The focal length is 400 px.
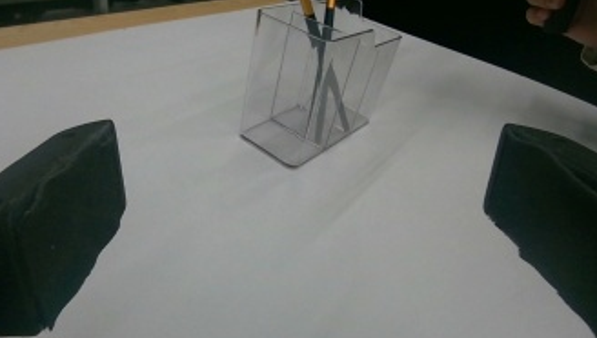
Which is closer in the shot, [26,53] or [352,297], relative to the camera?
[352,297]

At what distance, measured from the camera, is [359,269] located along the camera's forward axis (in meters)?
0.237

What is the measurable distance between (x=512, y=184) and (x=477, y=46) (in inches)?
40.48

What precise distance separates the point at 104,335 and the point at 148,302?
2.3cm

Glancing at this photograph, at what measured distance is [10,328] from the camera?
6.2cm

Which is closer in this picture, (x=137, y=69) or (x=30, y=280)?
(x=30, y=280)

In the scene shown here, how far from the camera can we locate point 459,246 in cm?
27.3

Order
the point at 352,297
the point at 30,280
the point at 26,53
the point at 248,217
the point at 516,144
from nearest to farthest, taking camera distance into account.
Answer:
the point at 30,280 → the point at 516,144 → the point at 352,297 → the point at 248,217 → the point at 26,53

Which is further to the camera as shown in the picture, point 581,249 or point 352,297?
point 352,297

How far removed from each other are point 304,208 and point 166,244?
0.094 m

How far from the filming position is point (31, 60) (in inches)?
13.64

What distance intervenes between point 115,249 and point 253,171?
0.366 feet

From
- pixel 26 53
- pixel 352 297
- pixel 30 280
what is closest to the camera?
pixel 30 280

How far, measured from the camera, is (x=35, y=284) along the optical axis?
0.061 meters

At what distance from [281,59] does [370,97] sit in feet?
0.359

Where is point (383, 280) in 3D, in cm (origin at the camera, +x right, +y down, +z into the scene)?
(4.9, 6.5, 23.4)

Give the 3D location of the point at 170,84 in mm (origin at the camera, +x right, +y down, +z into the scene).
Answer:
(-122, -80, 365)

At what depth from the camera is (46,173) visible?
0.064m

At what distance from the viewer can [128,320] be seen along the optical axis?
181mm

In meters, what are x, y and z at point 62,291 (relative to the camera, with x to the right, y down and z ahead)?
(-0.041, 0.022, 0.068)

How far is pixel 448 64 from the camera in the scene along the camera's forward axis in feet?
1.913

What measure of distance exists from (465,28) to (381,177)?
0.836m

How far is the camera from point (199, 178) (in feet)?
0.885
